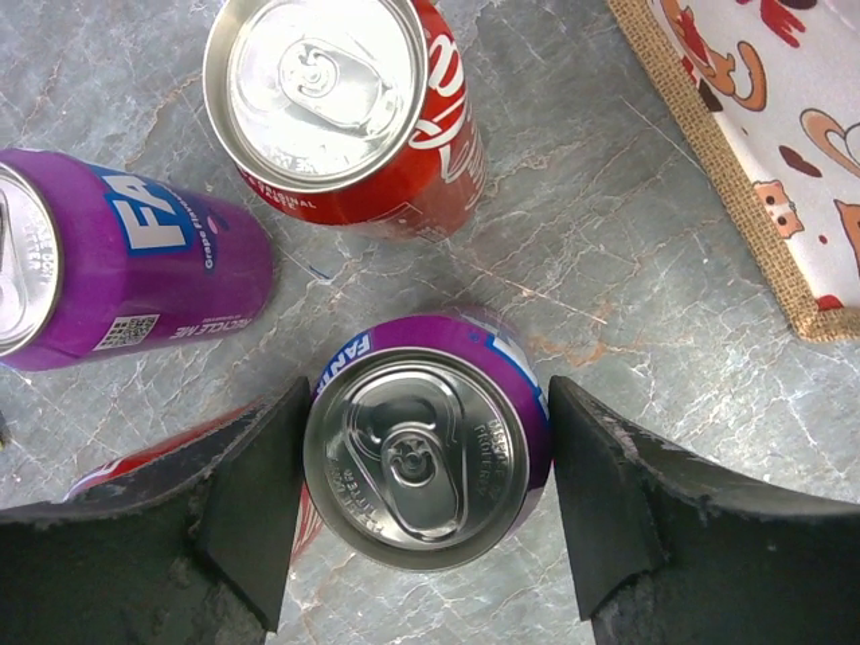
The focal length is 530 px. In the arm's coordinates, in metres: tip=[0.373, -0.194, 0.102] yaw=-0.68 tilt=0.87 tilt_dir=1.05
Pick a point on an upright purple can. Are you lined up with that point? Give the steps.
Upright purple can: at (427, 464)
Spot straight below the gripper: (429, 389)
Gap right in the image ≈ 0.006 m
Gap up in the image ≈ -0.012 m
Image right, in the arm's axes = (cos(yaw), sin(yaw)) = (cos(-0.68), sin(-0.68)) = (0.778, -0.629)
Image up, in the arm's axes = (-sin(yaw), cos(yaw)) = (0.629, 0.778)
Move = gap right * image right + gap up * image up = 0.006 * (0.778, -0.629) + (-0.012) * (0.629, 0.778) = (-0.003, -0.013) m
Target = tip + move = (0.373, -0.194) + (-0.003, -0.013) = (0.370, -0.207) m
Distance to move = sqrt((-0.003)^2 + (-0.013)^2) = 0.013 m
Lined up (within 0.02 m)? 0.013 < 0.02, so yes
